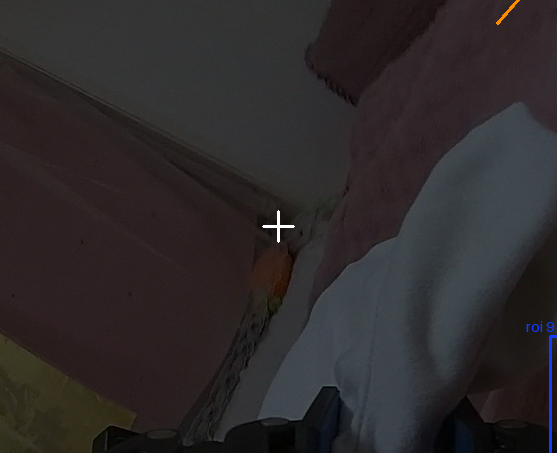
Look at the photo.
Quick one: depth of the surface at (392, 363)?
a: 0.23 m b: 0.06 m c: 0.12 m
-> c: 0.12 m
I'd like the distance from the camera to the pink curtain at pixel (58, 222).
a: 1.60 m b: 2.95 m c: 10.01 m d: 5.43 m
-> a: 1.60 m
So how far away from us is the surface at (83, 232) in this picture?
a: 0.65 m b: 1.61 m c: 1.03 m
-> b: 1.61 m
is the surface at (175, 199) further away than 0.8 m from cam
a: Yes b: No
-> a: Yes
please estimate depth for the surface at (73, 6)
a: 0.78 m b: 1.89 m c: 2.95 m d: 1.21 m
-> b: 1.89 m
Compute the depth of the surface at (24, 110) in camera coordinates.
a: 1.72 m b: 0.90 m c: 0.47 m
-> a: 1.72 m
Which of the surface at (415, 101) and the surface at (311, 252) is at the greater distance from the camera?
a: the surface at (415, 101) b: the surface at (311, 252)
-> b: the surface at (311, 252)
